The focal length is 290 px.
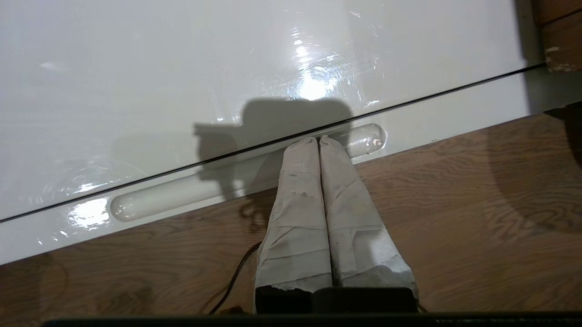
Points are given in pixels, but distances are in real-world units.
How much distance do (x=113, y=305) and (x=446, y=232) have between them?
2.926 ft

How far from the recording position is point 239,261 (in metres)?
0.759

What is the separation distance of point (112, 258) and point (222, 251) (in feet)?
0.949

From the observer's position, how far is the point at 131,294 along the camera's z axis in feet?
2.536

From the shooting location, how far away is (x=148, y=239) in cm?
75.3

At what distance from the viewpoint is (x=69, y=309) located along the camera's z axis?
0.777 meters

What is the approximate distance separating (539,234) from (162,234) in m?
0.968

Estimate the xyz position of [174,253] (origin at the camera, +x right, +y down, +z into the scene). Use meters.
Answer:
(-0.305, 0.228, 0.758)

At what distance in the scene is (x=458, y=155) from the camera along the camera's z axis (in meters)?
0.724

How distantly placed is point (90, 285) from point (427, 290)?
88.7cm

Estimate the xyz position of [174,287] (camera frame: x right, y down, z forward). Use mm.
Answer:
(-310, 320, 769)

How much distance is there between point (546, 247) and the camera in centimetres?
75.6

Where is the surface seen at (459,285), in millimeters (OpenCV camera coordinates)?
(438, 315, 768)

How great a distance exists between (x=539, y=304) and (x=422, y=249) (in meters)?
0.352

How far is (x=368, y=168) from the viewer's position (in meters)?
0.722

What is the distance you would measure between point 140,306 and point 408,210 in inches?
29.24

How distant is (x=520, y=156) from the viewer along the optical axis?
726mm

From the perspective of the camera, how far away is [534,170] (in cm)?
73.1
